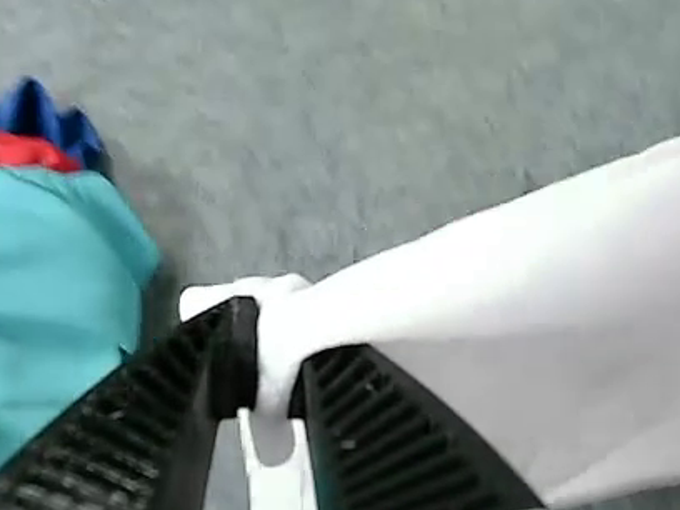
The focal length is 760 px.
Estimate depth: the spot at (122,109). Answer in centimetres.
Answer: The spot at (122,109) sits about 48.4cm away.
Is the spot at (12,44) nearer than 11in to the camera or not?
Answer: no
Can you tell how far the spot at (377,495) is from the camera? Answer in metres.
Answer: 0.090m or so.
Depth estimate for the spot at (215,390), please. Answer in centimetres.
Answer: 11.7cm, roughly.
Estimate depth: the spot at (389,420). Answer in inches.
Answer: Approximately 4.0in.
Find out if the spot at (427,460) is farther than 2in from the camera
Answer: yes
